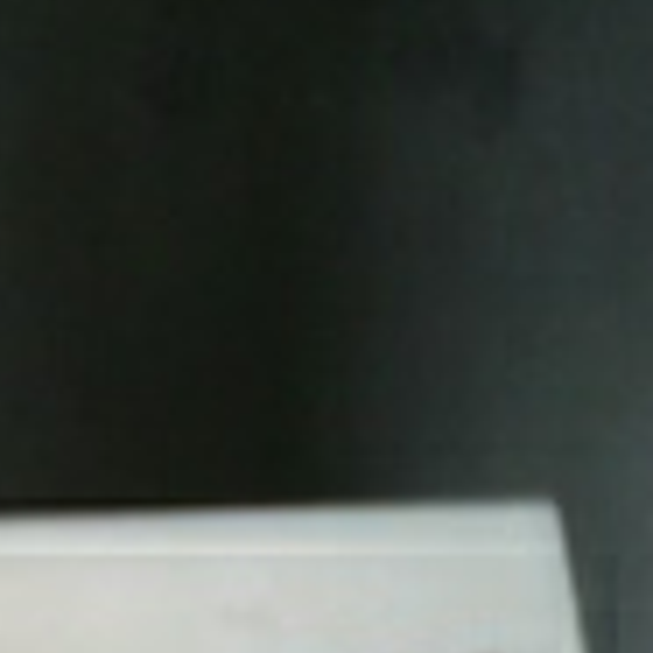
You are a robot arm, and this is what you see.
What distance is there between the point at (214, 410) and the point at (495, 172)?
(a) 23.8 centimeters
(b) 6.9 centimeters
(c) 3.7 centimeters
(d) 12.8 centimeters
c
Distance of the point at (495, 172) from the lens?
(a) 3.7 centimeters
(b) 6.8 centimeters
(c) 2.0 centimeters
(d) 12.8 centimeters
d
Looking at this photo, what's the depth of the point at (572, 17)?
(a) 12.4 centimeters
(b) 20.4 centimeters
a
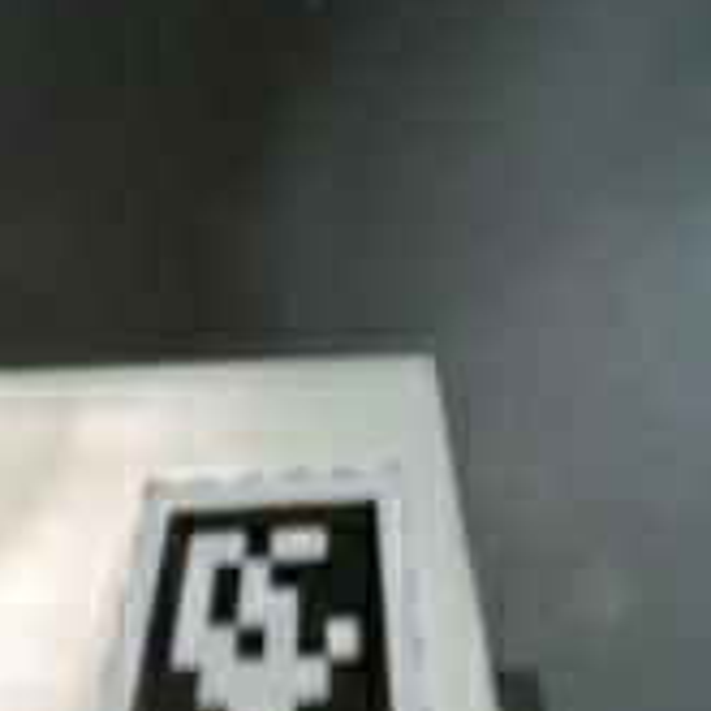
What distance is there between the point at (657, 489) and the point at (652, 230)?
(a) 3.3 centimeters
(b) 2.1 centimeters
a
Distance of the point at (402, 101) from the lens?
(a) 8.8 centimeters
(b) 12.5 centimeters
b
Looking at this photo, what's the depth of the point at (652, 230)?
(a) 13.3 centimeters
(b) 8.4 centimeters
a
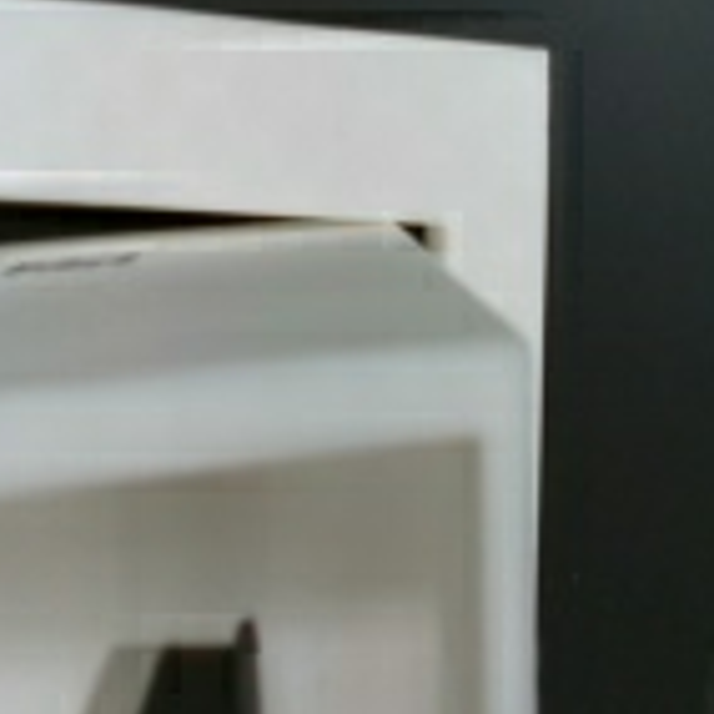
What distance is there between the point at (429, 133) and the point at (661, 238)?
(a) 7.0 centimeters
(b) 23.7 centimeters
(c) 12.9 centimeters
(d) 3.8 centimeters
a
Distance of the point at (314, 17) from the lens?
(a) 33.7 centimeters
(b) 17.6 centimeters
b
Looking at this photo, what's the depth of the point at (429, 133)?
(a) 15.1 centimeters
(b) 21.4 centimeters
a
